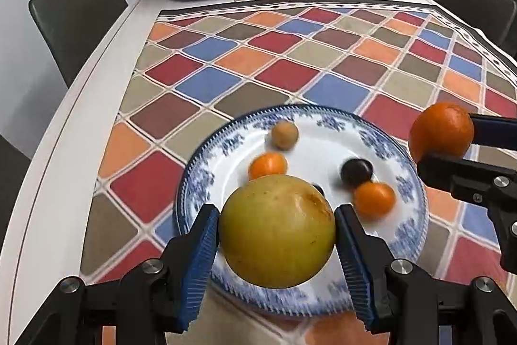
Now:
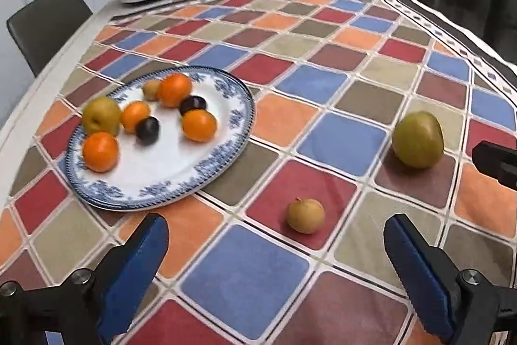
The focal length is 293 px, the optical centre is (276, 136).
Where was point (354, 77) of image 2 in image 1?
hidden
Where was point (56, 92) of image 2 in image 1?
[114, 107]
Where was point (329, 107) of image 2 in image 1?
hidden
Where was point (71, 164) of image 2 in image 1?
hidden
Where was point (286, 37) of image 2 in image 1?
[398, 75]
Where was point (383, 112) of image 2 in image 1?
hidden
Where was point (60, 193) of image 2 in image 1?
hidden
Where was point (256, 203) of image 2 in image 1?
hidden
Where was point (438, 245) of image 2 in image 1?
out of view
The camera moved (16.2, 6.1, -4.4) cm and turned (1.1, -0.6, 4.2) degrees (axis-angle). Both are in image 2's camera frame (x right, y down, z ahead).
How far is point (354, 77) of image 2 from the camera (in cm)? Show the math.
Match in image 1: hidden, so can't triangulate
Depth ~ 35.1 cm
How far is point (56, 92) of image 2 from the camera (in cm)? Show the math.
Match in image 1: (114, 107)
Lens distortion: too large to triangulate
Depth ~ 39.7 cm
